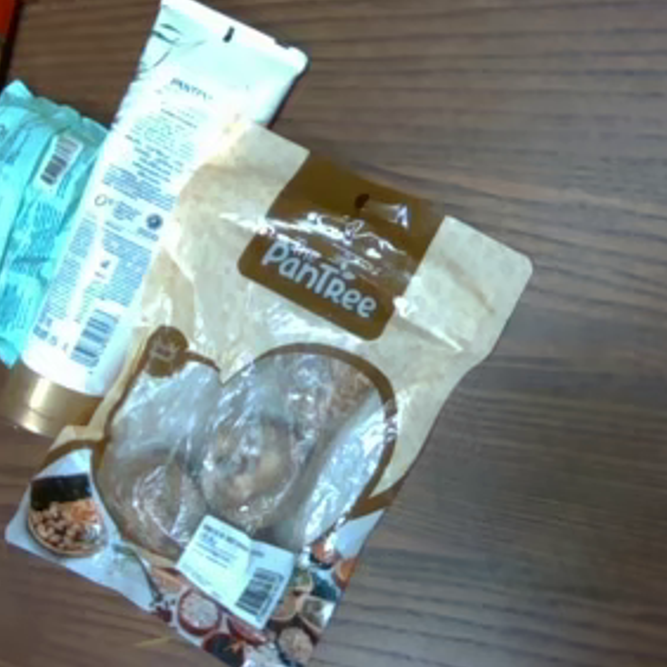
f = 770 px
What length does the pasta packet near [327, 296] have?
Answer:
22 cm
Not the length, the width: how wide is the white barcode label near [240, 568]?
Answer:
5 cm
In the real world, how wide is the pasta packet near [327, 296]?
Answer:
14 cm
